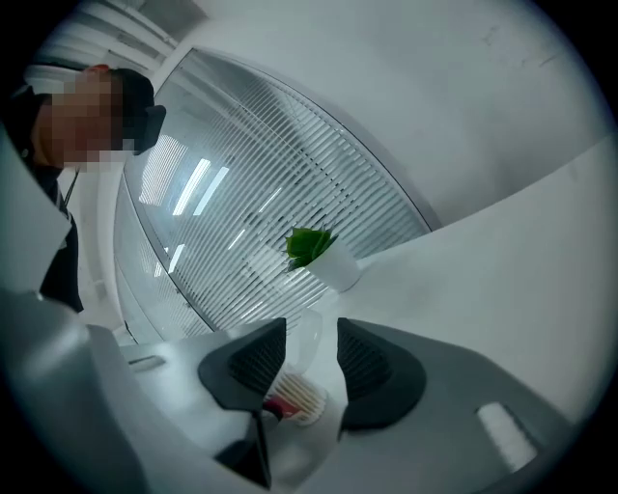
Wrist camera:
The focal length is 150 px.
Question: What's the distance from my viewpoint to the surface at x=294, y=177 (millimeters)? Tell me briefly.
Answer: The depth of the surface at x=294, y=177 is 480 mm.

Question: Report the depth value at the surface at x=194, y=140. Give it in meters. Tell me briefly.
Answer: The surface at x=194, y=140 has a depth from the camera of 0.512 m.

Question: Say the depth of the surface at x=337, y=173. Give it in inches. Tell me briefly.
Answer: The z-distance from the camera to the surface at x=337, y=173 is 18.1 in.

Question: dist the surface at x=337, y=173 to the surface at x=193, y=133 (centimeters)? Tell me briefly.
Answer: The Euclidean distance from the surface at x=337, y=173 to the surface at x=193, y=133 measures 74.6 cm.

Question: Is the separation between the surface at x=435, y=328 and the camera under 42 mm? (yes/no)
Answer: no

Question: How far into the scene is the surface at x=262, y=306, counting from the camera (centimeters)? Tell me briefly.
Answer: The distance from the camera to the surface at x=262, y=306 is 58.8 cm.

